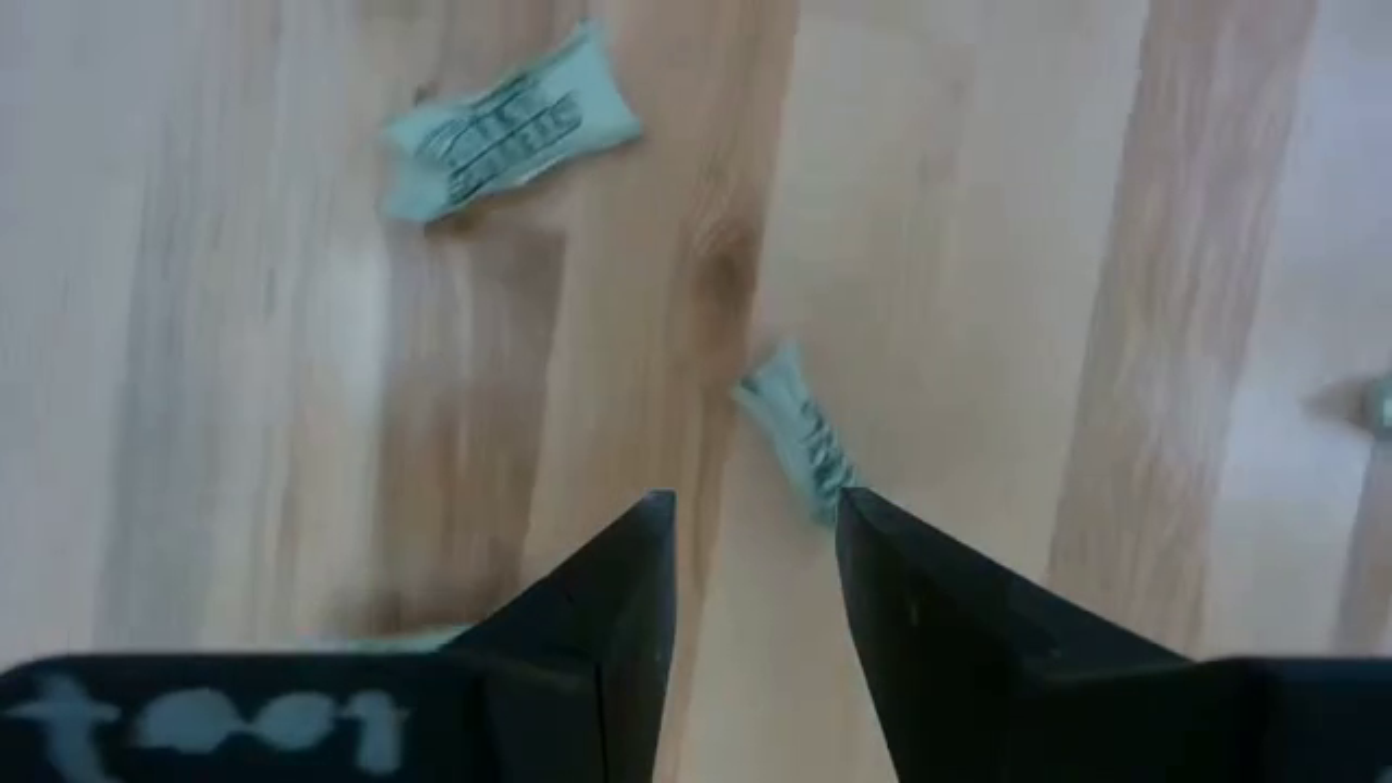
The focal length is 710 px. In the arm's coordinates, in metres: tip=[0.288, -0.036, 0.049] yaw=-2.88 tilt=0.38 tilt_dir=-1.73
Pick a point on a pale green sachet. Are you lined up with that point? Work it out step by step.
Pale green sachet: pixel (475, 142)
Where the gripper would land: (706, 478)
Error right in the picture ≈ -0.050 m
Error up in the picture ≈ 0.071 m
Picture right, in the arm's axes = (cos(yaw), sin(yaw)) = (cos(-2.88), sin(-2.88)) = (-0.966, -0.259)
Picture up, in the arm's axes = (-sin(yaw), cos(yaw)) = (0.259, -0.966)
Move = error right × picture right + error up × picture up = -0.050 × (-0.966, -0.259) + 0.071 × (0.259, -0.966) = (0.067, -0.056) m
Goal = tip + move = (0.288, -0.036) + (0.067, -0.056) = (0.355, -0.092) m
Length of the move = √(0.067² + (-0.056)²) = 0.087 m
Lined up (within 0.02 m)? 0.087 ≥ 0.02, so no
